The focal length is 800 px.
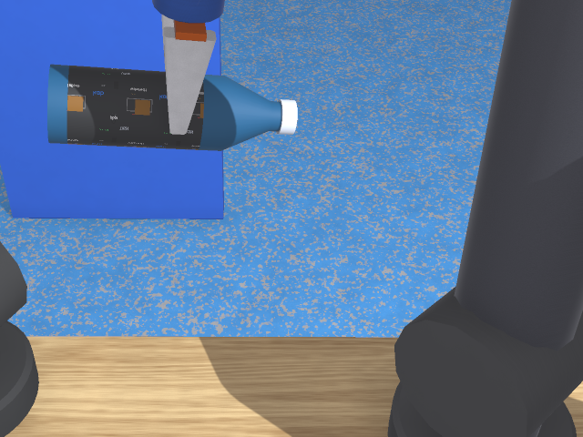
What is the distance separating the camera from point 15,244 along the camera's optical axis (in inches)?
74.61

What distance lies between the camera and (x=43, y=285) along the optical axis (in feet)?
5.873

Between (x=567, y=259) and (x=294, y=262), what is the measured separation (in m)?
1.470

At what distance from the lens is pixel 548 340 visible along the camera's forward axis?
0.458 m

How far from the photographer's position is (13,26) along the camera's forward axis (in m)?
1.650

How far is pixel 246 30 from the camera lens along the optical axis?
282.8 centimetres

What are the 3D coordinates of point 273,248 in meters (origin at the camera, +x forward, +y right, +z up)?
(1.919, -0.043, -0.071)

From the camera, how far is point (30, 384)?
576mm

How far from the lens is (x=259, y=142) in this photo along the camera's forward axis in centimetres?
227.4

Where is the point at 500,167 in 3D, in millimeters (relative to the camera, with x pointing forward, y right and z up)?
(408, 106, 26)

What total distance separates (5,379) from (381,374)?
281 millimetres

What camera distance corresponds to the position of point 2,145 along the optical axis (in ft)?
6.007

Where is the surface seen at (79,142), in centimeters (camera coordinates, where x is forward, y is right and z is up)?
(64.8, -17.3, 6.2)

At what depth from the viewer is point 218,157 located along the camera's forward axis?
1874 millimetres

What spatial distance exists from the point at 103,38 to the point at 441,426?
136.4 centimetres
